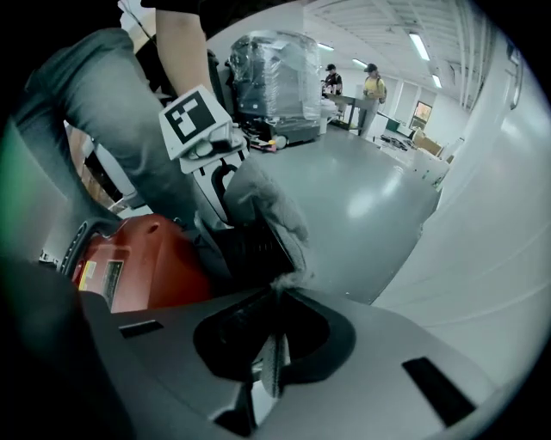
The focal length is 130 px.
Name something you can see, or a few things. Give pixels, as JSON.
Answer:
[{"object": "inlet", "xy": [246, 250]}, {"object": "wrapped pallet", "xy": [276, 82]}]

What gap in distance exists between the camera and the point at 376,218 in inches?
26.37

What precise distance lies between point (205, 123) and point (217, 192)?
92mm

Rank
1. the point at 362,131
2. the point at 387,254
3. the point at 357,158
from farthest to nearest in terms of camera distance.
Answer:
the point at 362,131
the point at 357,158
the point at 387,254

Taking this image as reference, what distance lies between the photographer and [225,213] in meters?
0.178

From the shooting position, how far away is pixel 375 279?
1.505 feet

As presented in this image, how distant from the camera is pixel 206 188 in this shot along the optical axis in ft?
0.546

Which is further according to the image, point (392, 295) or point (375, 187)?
point (375, 187)

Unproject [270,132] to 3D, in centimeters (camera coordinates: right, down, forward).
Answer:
(-8.4, -83.0, 106.8)

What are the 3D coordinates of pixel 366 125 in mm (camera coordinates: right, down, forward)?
(1626, -1806, 1839)

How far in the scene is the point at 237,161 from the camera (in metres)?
0.163

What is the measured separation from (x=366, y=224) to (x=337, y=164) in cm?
64.7

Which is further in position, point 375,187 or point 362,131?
point 362,131

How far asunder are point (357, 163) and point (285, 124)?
0.764 metres

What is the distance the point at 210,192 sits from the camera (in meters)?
0.169

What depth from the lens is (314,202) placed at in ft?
2.445

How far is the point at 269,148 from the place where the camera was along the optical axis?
1.097m

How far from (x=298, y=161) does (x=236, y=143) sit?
100.5 cm
